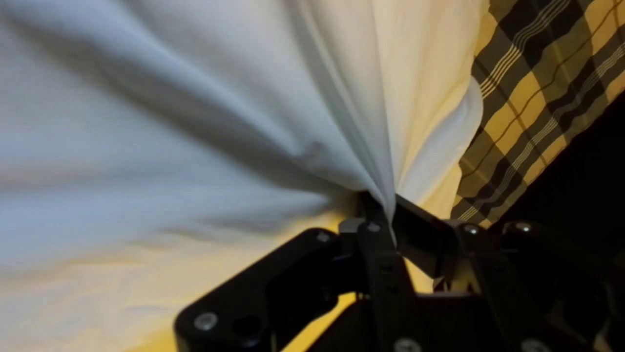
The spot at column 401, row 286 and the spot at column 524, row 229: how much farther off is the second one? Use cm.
~2.9cm
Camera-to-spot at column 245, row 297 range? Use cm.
~9.2cm
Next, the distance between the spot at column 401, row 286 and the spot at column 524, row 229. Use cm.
~5.7cm
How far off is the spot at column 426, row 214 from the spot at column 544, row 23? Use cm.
~80.4cm
